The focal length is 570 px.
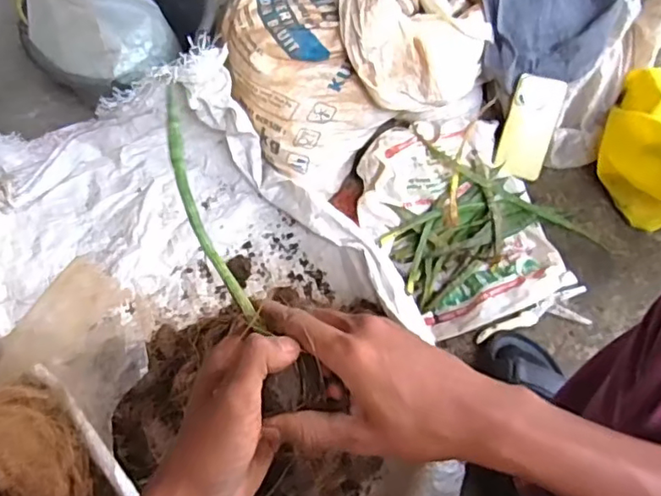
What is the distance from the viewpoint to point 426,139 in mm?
950

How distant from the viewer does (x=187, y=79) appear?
0.742 meters

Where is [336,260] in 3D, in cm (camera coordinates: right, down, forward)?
(0.7, 1.5, 89.2)

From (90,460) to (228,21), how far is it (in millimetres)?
619

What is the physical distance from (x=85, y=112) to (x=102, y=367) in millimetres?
436

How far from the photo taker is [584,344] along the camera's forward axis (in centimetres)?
88.6

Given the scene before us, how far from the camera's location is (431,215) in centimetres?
89.7

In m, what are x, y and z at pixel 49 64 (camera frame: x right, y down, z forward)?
(-0.390, -0.254, 0.748)

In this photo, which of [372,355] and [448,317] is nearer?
[372,355]

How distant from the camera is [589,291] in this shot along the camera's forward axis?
0.908 meters

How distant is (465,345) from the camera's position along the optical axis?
0.860m

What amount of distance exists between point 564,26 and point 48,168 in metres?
0.848

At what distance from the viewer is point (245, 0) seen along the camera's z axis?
0.813 m

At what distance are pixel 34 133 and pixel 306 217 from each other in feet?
1.613

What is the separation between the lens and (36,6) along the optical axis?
689 millimetres

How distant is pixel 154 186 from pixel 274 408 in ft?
2.091

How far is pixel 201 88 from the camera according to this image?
0.780 meters

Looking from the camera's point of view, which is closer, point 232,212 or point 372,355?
point 372,355

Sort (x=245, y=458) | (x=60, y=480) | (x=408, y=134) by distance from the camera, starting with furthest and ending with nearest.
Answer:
(x=408, y=134) > (x=60, y=480) > (x=245, y=458)

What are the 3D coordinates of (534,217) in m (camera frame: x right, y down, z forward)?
(0.317, -0.053, 0.925)

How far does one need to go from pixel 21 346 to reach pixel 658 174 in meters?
0.877

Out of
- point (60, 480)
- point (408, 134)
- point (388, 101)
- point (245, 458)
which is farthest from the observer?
point (408, 134)

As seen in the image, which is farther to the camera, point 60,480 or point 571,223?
point 571,223
